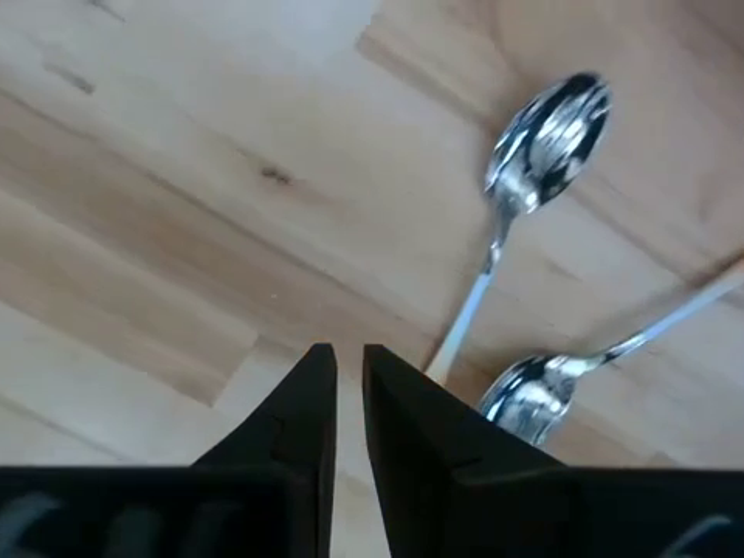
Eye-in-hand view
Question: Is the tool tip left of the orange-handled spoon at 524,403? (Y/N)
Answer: Y

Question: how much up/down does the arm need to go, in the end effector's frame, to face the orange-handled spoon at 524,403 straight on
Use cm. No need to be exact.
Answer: Down: 6cm

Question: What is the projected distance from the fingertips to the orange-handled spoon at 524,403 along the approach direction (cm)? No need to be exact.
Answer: 8cm

